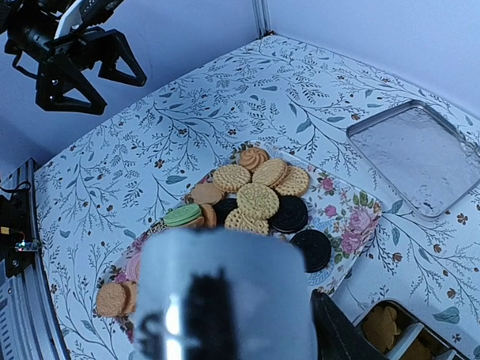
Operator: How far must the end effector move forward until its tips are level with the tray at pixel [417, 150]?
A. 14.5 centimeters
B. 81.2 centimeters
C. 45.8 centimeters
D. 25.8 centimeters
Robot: D
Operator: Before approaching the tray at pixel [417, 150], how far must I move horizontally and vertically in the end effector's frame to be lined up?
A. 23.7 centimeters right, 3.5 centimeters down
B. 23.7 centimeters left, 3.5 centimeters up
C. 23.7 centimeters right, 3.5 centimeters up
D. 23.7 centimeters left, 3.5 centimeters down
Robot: A
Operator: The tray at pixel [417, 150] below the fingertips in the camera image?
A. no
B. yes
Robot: A
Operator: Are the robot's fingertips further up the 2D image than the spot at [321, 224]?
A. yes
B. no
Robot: B
